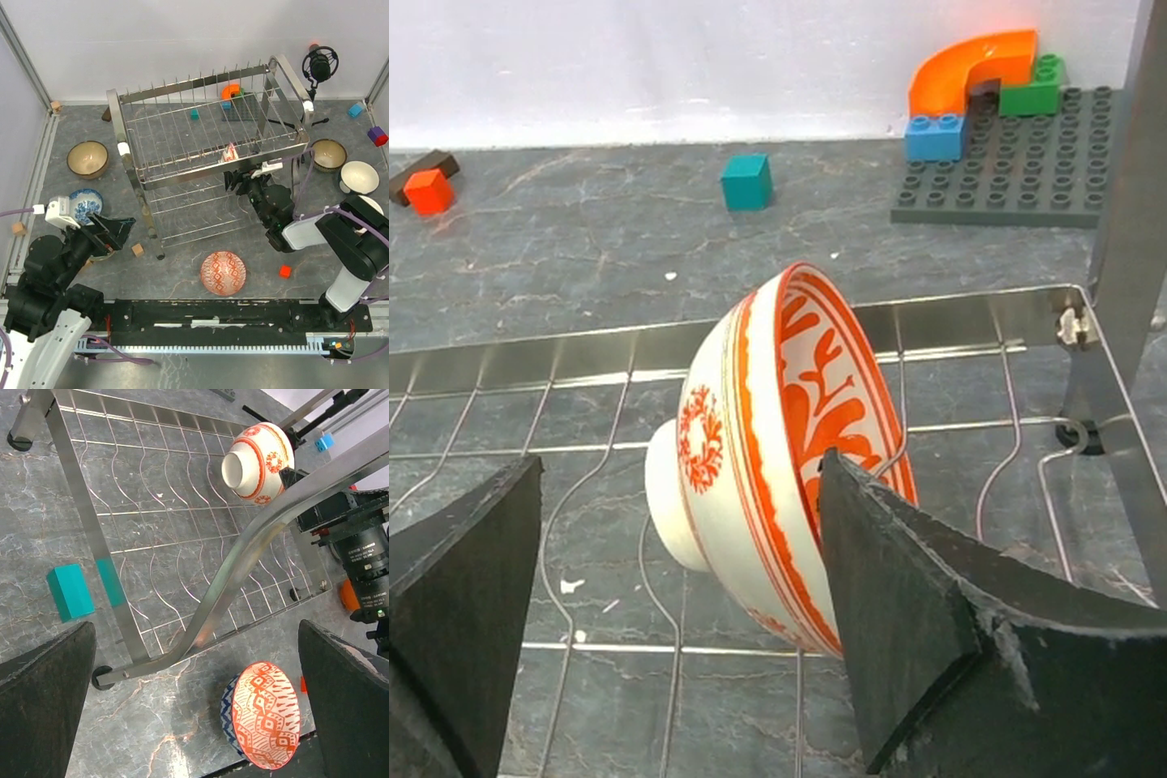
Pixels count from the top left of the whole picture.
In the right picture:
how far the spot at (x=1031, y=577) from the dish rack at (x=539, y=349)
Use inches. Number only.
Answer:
9.8
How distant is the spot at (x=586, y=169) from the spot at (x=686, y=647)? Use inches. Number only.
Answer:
15.7
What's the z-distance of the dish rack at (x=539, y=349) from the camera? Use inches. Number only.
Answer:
11.6
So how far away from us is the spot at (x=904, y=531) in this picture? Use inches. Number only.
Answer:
4.0
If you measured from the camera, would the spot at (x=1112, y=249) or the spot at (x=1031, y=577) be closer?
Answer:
spot at (x=1031, y=577)
